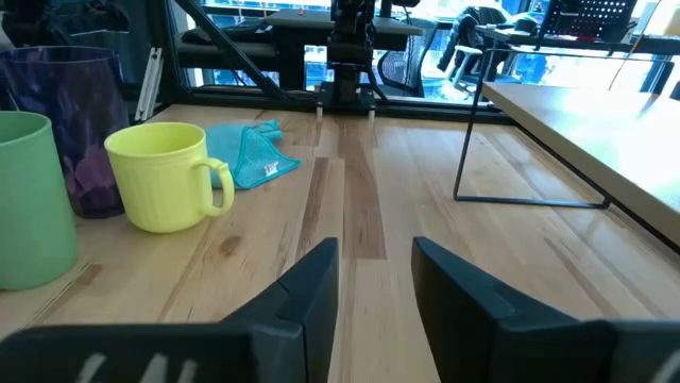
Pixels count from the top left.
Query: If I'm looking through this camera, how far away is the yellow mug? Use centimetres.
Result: About 30.5 cm.
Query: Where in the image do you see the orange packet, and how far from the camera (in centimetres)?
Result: No orange packet in view, so I can't say.
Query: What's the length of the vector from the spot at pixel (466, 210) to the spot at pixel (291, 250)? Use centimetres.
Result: About 22.9 cm.
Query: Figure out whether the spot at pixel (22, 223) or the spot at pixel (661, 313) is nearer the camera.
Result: The spot at pixel (22, 223).
